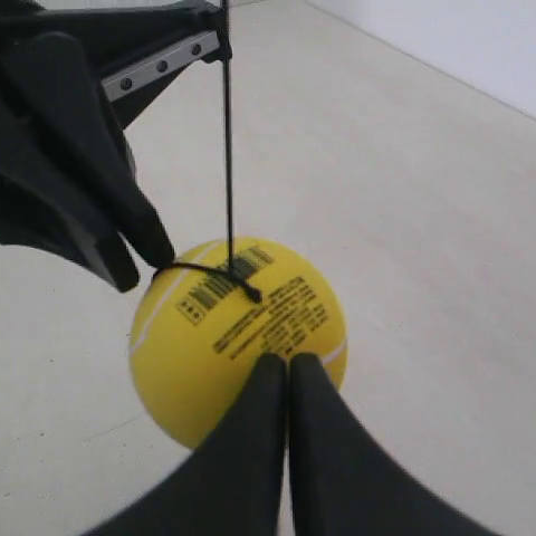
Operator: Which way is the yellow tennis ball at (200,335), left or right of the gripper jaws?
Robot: left
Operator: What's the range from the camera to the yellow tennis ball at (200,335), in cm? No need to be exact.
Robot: 12
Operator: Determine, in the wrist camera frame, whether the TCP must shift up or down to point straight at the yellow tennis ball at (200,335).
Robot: up
